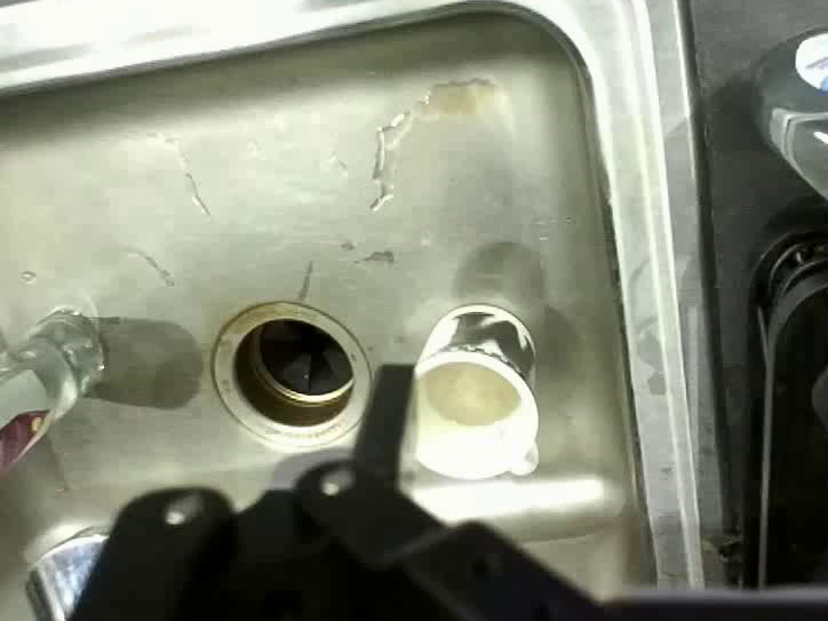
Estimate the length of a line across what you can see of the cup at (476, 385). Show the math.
True span ≈ 10.8 cm
Edges: (476, 305), (476, 479)
Span in the image = 479 - 305 = 174 px
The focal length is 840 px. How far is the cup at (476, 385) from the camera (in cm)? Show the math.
Distance = focal length · true span / span in the image = 840 · 10.8 / 174 = 52.1 cm
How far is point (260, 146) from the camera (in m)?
0.512
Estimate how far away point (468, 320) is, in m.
0.525
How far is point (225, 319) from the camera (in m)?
0.568
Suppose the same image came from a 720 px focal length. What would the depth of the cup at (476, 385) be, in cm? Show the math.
Distance = focal length · true span / span in the image = 720 · 10.8 / 174 = 44.7 cm
